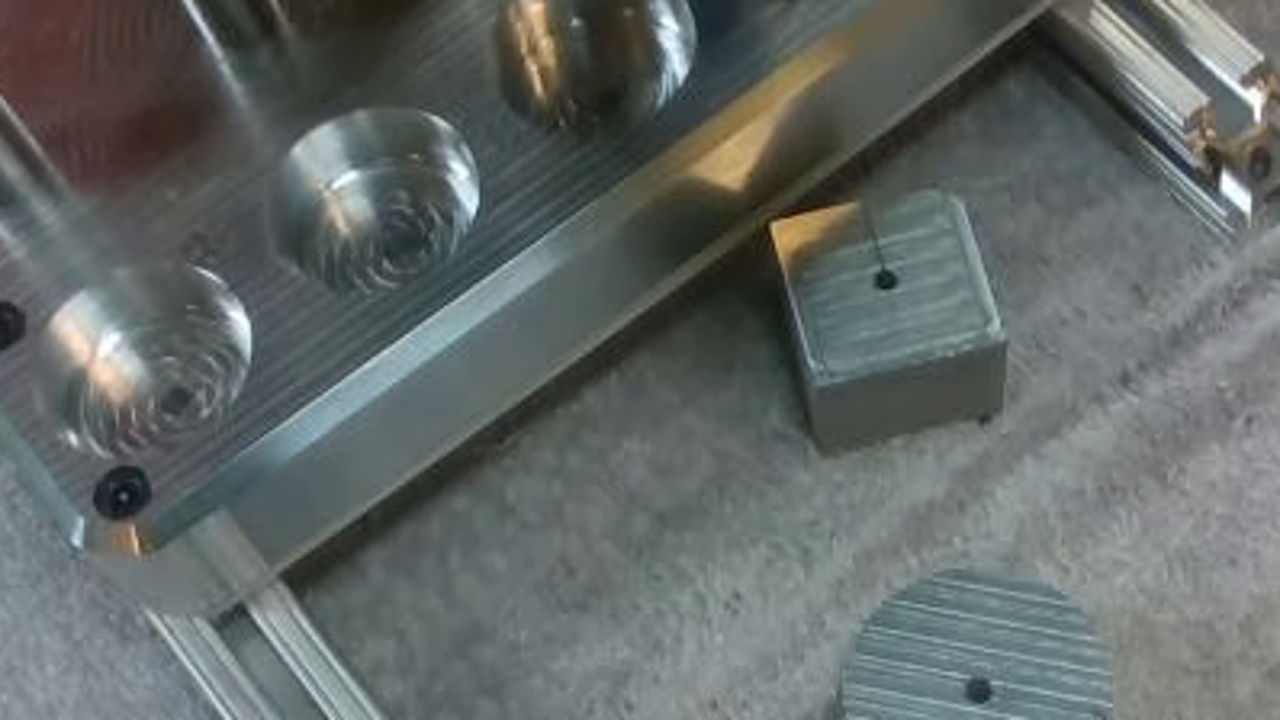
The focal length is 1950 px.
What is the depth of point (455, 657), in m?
0.400
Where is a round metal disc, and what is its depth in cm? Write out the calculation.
Location: (979, 676)
Edges: (844, 716), (1111, 716)
Span in pixels = 1111 - 844 = 267 px
Real span ~ 4.8 cm
Distance from the camera = focal length * real span / span in pixels = 1950 * 4.8 / 267 = 35.1 cm
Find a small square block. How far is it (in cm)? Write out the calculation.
Location: (892, 300)
Edges: (869, 209), (917, 429)
Span in pixels = sqrt((917 - 869)**2 + (429 - 209)**2) = 225 px
Real span ~ 4.5 cm
Distance from the camera = focal length * real span / span in pixels = 1950 * 4.5 / 225 = 39.0 cm
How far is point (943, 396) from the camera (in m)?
0.396
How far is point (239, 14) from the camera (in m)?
0.384
